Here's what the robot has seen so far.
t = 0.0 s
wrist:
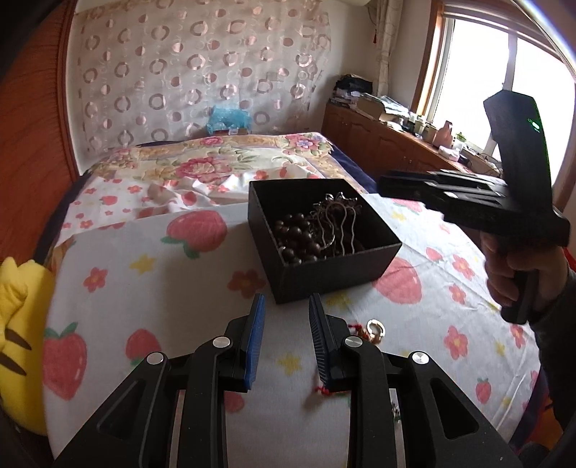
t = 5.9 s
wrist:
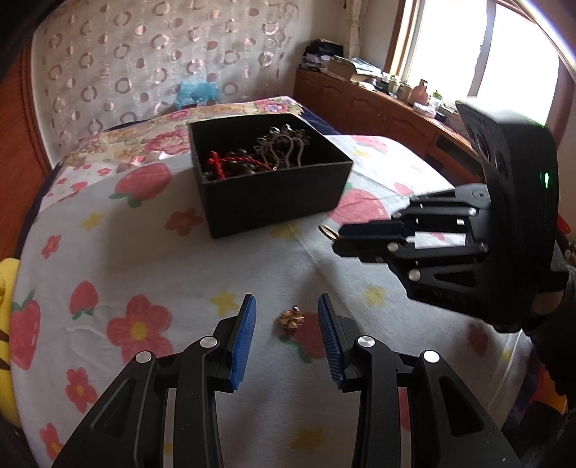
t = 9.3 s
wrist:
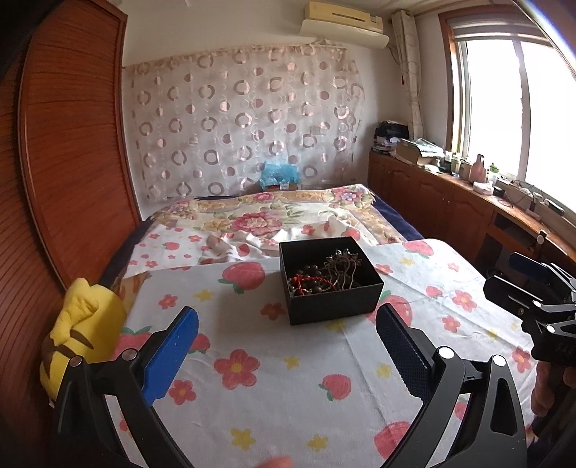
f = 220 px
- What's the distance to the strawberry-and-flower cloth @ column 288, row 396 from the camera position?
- About 200 mm
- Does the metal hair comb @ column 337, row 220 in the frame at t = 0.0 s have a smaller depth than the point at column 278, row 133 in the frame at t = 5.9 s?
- No
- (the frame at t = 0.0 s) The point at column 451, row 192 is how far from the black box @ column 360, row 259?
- About 98 mm
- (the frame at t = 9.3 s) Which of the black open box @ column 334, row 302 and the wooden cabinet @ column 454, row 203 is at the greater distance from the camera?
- The wooden cabinet
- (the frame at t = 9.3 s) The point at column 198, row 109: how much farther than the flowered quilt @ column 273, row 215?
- About 361 mm
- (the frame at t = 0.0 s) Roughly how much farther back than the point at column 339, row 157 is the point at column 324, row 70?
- About 373 mm
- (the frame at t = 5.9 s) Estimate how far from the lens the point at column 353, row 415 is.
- About 103 mm
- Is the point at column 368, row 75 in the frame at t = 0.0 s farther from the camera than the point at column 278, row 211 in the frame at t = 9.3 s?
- Yes
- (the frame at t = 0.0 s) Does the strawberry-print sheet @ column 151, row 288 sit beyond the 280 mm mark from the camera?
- No
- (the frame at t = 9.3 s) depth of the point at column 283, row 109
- About 1769 mm
